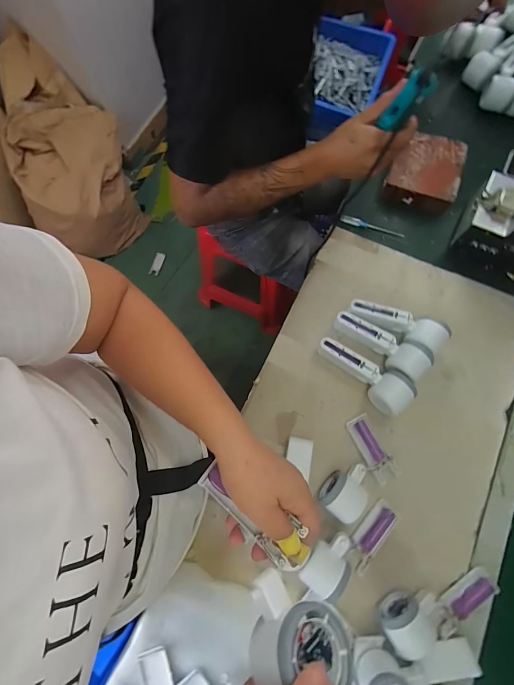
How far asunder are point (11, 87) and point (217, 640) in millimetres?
1704

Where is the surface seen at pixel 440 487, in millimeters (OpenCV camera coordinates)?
(284, 224, 506)

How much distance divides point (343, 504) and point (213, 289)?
0.928 meters

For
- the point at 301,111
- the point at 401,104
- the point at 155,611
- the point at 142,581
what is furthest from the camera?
the point at 301,111

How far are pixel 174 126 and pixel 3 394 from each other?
500mm

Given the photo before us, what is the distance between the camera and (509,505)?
0.497m

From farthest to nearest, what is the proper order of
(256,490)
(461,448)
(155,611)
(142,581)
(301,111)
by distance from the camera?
(301,111)
(461,448)
(155,611)
(142,581)
(256,490)

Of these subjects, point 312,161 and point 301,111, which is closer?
point 312,161

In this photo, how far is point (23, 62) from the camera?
1.122 m

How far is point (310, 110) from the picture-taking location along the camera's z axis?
67.4cm

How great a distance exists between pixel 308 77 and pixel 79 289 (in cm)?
60.6

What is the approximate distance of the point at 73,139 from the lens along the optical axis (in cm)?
115.5

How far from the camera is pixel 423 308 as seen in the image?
2.001 feet

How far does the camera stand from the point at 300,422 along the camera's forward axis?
0.546 m

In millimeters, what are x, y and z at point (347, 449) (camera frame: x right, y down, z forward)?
(146, 173, 526)

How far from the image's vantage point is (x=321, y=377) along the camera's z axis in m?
0.548

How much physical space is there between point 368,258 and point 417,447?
0.346 m

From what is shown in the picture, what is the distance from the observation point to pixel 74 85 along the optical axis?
119.7 cm

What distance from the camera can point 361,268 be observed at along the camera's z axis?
616 mm

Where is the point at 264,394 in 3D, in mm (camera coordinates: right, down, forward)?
(12, 89, 559)

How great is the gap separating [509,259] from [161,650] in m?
0.828

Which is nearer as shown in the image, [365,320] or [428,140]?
[365,320]

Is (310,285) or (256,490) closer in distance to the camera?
(256,490)
